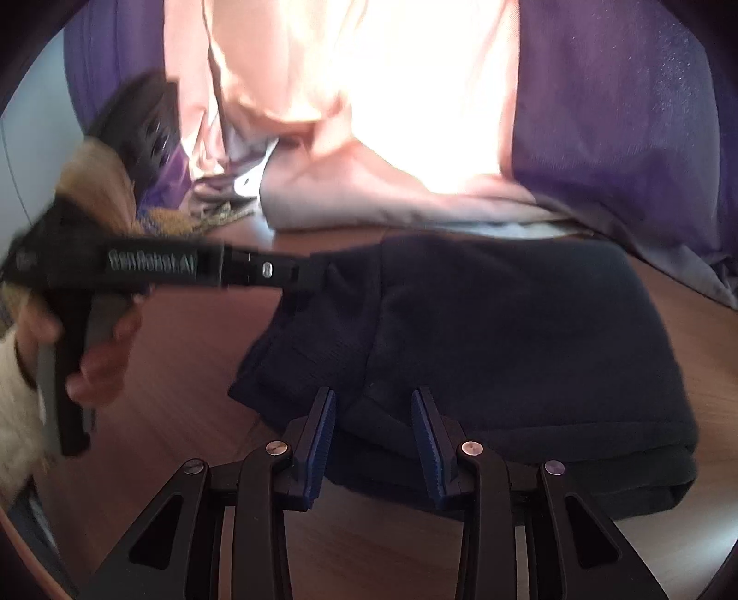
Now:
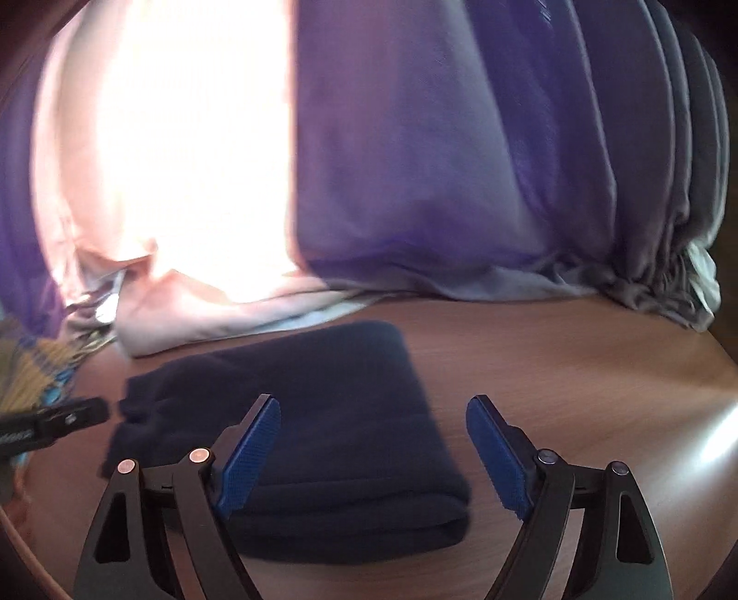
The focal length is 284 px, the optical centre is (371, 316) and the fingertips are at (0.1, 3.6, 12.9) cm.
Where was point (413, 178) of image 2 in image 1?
[654, 123]
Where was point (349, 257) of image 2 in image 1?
[561, 179]
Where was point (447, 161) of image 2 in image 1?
[683, 120]
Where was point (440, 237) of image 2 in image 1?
[651, 193]
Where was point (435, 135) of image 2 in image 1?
[676, 91]
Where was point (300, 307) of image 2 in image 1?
[504, 215]
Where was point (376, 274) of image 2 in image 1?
[582, 207]
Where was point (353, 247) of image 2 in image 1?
[573, 169]
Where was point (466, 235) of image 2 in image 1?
[674, 201]
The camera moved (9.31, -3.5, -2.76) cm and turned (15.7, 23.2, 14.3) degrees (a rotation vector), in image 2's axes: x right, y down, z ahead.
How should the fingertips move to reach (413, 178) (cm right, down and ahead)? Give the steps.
Match in image 1: (654, 123)
Lens distortion: too large to triangulate
Depth ≈ 25.7 cm
Right of the camera ≈ 4.2 cm
Down from the camera ≈ -13.7 cm
Offset = (right, down, depth) - fingertips = (4.2, -13.7, 25.7) - (0.1, 3.6, 12.9) = (4.1, -17.3, 12.8) cm
Between the fingers? no
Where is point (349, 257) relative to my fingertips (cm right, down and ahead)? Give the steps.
Match in image 1: (561, 179)
Lens distortion: too large to triangulate
Depth ≈ 35.3 cm
Right of the camera = (x - centre x) × depth / focal length = (349 - 371) × 35.3 / 284 = -2.7 cm
Down from the camera = (y - centre y) × depth / focal length = (257 - 316) × 35.3 / 284 = -7.3 cm
Offset = (right, down, depth) - fingertips = (-2.7, -7.3, 35.3) - (0.1, 3.6, 12.9) = (-2.8, -10.9, 22.4) cm
Between the fingers? no
